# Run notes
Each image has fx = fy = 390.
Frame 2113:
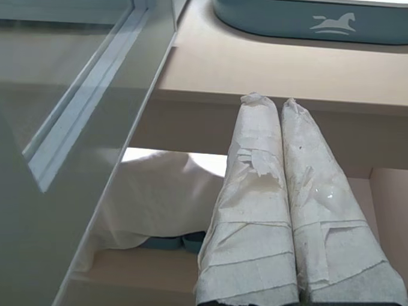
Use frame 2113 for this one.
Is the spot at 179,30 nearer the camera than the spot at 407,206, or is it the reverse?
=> the spot at 179,30
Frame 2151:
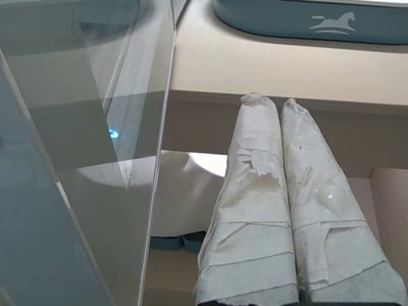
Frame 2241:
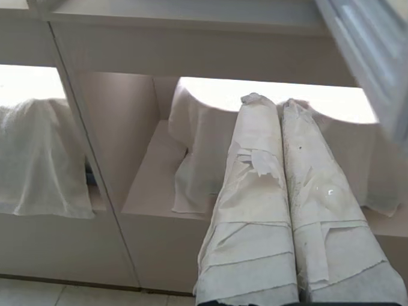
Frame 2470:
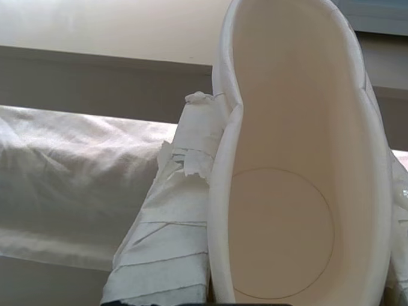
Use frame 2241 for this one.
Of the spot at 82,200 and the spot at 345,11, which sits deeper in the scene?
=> the spot at 82,200
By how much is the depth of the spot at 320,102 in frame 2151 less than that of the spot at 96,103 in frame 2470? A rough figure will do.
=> 131 millimeters
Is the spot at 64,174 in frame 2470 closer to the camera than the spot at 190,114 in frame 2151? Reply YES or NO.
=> NO
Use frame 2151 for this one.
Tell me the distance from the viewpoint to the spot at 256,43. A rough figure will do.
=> 489 millimeters
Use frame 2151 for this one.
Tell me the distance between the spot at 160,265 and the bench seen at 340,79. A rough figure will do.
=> 561 millimeters
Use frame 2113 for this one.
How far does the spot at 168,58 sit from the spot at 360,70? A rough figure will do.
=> 229 millimeters
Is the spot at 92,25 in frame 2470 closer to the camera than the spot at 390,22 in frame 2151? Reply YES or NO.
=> NO
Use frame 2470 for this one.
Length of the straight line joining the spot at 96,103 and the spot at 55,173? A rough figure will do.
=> 348 millimeters
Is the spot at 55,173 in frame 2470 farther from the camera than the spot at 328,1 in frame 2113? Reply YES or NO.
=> YES
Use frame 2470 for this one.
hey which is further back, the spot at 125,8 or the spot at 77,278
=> the spot at 77,278
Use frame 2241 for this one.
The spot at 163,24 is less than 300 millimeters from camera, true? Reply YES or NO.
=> NO
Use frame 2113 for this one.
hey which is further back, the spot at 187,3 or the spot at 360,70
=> the spot at 187,3
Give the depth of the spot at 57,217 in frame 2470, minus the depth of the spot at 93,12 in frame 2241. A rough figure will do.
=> 279 millimeters
